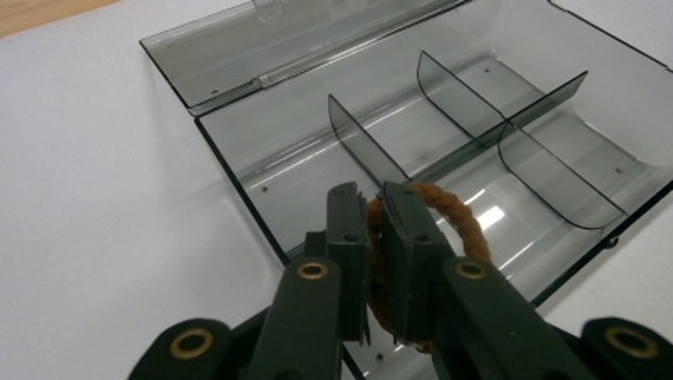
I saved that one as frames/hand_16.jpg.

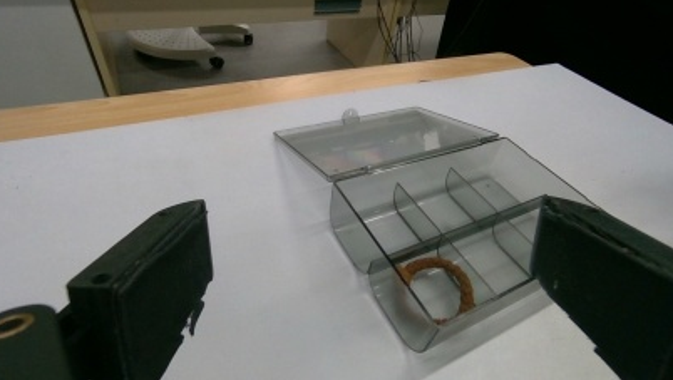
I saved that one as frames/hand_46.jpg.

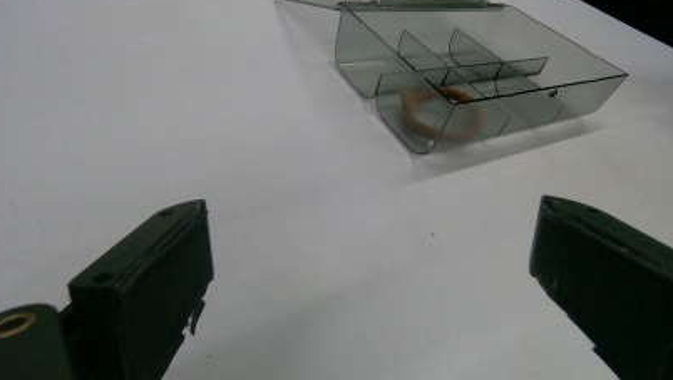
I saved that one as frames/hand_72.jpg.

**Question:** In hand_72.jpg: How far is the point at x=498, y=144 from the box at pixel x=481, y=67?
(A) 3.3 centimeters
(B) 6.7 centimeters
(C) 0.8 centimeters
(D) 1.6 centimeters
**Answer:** B

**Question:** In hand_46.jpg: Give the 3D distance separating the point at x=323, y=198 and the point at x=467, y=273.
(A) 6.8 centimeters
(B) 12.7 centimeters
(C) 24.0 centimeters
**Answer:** B

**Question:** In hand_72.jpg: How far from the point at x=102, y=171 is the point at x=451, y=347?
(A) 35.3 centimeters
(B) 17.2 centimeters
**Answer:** B

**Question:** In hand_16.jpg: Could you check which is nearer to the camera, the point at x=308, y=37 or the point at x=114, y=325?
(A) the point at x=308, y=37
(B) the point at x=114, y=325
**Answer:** B

